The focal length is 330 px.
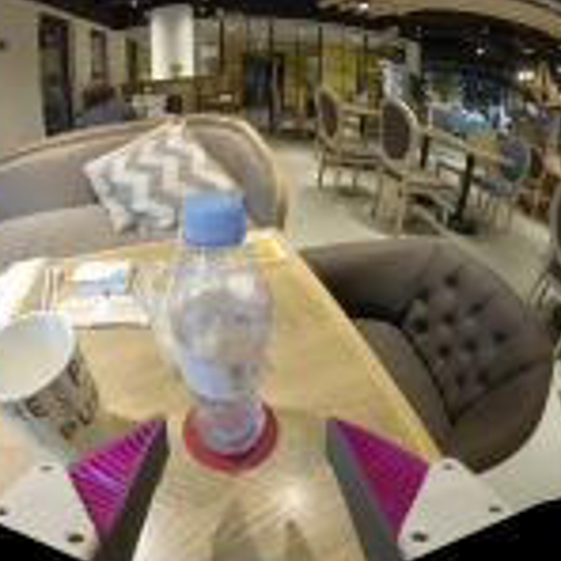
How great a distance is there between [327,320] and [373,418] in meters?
0.155

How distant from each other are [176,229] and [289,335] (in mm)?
809

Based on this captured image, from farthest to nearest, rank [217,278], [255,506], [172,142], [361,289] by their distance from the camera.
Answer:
[172,142]
[361,289]
[255,506]
[217,278]

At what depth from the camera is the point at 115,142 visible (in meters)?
1.200

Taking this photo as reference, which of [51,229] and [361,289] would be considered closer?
[361,289]

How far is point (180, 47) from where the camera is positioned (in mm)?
3793

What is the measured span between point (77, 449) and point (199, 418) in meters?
0.105

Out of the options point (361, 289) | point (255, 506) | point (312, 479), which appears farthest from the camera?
point (361, 289)

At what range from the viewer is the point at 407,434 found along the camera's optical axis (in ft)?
0.957

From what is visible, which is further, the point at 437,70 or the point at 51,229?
the point at 437,70

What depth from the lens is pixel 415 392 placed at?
0.658 metres

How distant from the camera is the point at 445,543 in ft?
0.183

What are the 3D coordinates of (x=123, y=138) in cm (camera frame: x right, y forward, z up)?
(-65.4, 120.8, 62.1)

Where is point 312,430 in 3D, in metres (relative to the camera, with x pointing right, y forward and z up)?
(0.033, 0.294, -0.142)

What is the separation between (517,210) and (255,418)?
16.009 feet

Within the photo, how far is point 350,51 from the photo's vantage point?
524.8 centimetres

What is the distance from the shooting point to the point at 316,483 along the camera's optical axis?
247 millimetres

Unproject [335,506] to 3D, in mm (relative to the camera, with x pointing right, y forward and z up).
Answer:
(51, 228, -187)

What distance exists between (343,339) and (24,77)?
11.258 ft

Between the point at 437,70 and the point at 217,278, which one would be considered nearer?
the point at 217,278

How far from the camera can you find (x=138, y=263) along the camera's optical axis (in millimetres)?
514

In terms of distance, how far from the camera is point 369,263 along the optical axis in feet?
2.521

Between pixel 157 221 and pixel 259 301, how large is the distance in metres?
1.010
